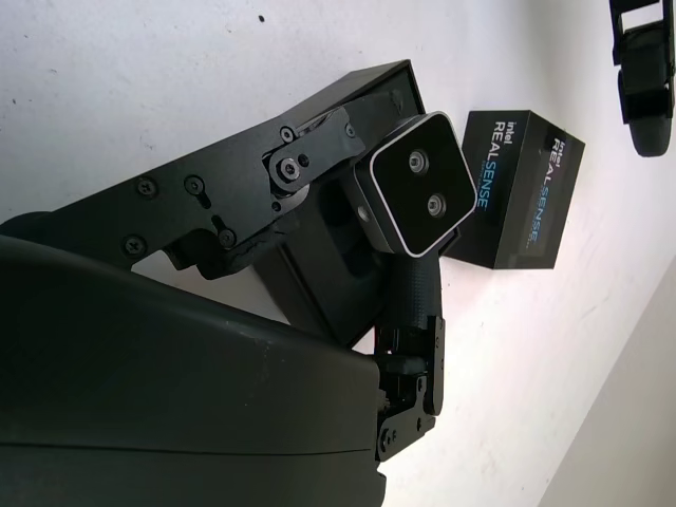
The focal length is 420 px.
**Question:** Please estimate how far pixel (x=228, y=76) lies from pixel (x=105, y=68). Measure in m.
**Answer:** 0.044

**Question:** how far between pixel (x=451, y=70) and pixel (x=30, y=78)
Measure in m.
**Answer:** 0.205

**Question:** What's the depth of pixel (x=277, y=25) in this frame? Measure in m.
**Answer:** 0.173

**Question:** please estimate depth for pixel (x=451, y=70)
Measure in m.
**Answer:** 0.243

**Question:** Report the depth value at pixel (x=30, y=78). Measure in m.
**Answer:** 0.127

